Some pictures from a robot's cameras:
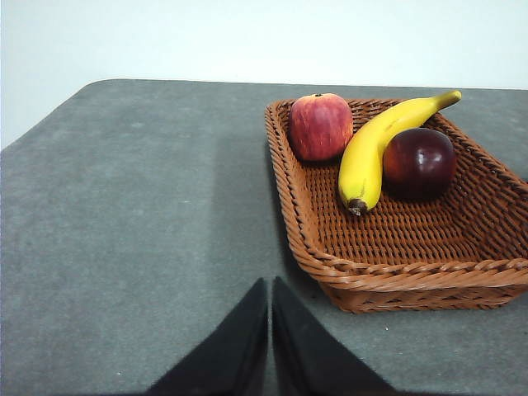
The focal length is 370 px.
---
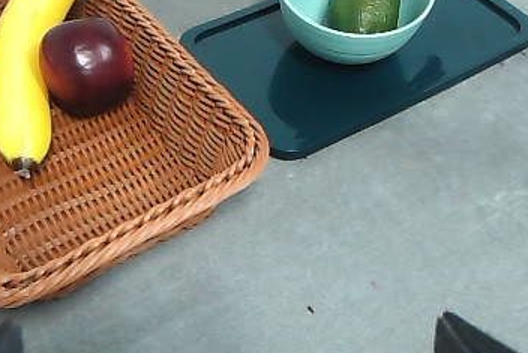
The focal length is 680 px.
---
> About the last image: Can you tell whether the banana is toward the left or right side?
Left.
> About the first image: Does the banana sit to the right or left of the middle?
Right.
